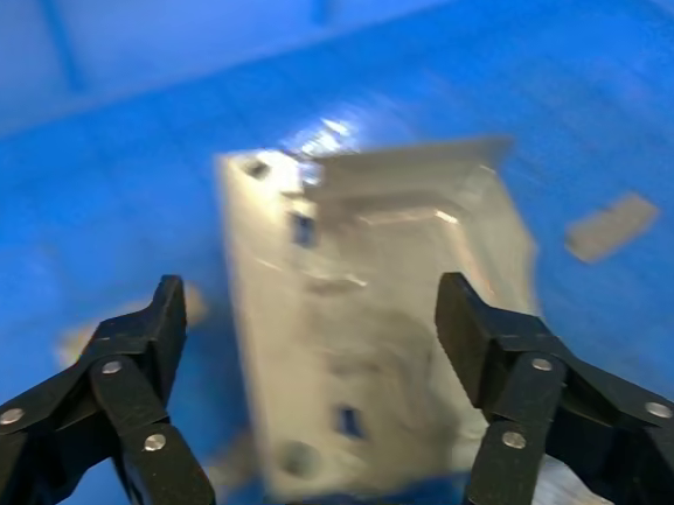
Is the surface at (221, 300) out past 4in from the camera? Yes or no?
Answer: Yes.
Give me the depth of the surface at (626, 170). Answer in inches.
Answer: 10.4in or so.
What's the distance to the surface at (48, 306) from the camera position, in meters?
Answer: Roughly 0.186m.
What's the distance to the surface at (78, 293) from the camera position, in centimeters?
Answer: That's 19.1cm.
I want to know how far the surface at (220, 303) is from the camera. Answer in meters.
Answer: Looks like 0.195m.
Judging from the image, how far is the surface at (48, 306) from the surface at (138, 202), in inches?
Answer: It comes to 2.4in.
